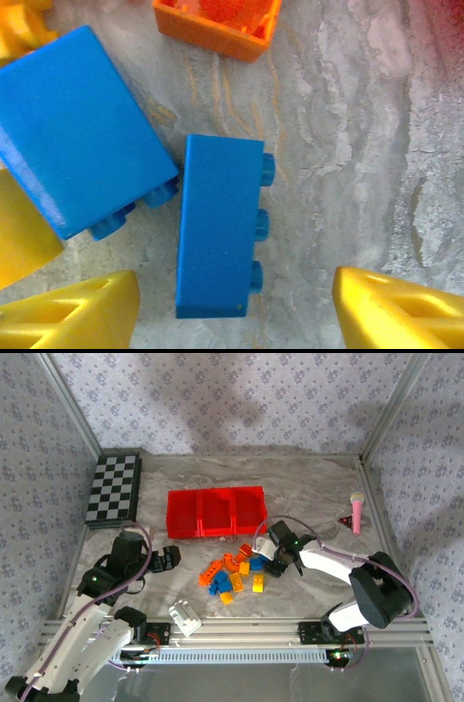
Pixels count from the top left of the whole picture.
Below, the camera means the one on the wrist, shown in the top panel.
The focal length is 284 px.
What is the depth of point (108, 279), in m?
0.08
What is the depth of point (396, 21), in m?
0.11
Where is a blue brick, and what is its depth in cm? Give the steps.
Pixel: (218, 226)
Opposite edges: (218, 317), (231, 138)
Apparent size = sqrt((231 - 218)^2 + (317 - 138)^2) = 179 px
Physical size: about 4.7 cm
Distance from the camera = focal length * physical size / apparent size = 284 * 4.7 / 179 = 7.5 cm
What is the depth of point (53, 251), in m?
0.09
